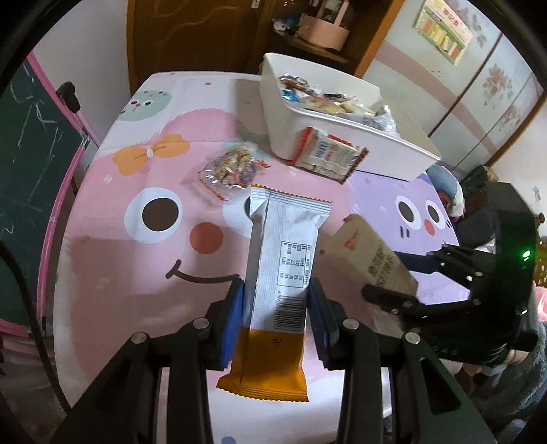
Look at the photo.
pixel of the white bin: (342, 136)
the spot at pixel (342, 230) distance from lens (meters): 0.184
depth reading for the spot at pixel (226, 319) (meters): 0.081
